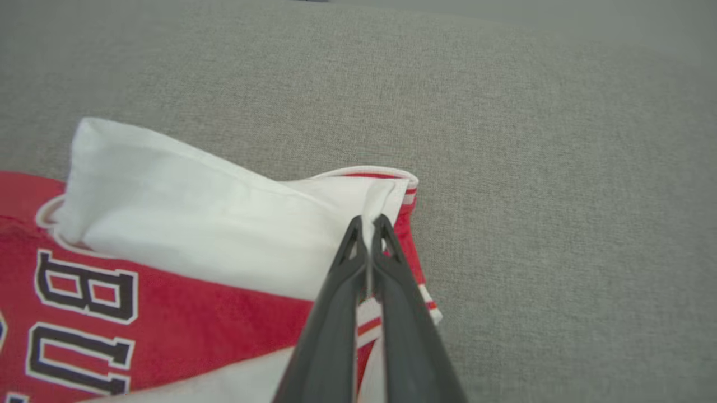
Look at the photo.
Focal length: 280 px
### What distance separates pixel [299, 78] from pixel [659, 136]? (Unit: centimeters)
26.5 cm

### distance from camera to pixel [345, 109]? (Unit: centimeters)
18.5 cm

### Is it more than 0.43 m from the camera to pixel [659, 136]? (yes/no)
No

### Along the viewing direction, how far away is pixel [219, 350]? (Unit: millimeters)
130 mm

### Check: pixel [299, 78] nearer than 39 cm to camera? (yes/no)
Yes

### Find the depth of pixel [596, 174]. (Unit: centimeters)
17.6 cm

